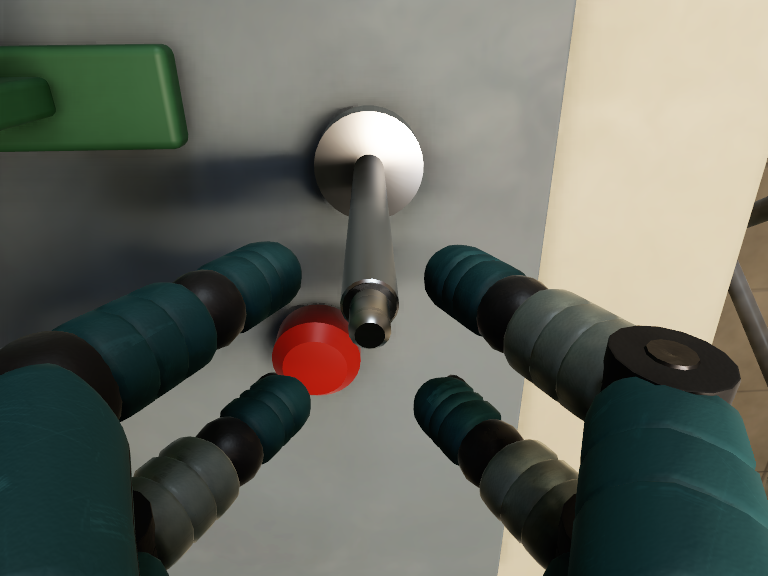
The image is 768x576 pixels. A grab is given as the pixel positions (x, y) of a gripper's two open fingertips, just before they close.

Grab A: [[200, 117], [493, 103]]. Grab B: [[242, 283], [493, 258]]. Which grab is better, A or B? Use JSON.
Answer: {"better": "B", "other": "misses"}

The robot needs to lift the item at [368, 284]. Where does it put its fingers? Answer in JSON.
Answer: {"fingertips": [[293, 263], [438, 262]]}

